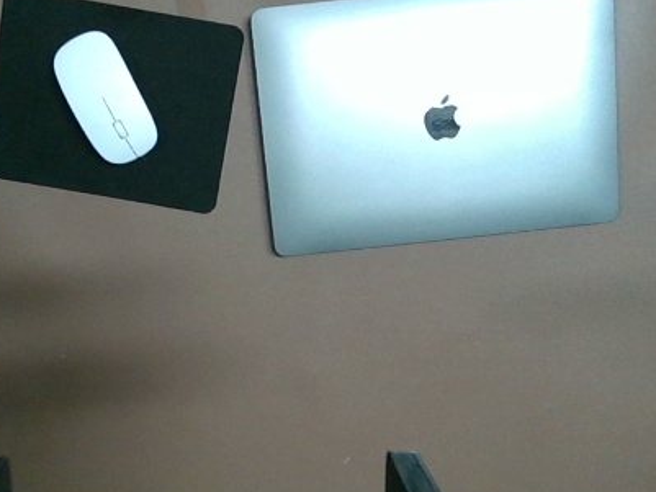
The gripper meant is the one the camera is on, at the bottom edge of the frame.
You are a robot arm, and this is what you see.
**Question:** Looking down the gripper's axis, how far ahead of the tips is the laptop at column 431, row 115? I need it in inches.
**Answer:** 15.2

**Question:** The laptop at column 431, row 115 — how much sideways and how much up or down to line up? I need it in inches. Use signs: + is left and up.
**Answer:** -6.7, 5.0

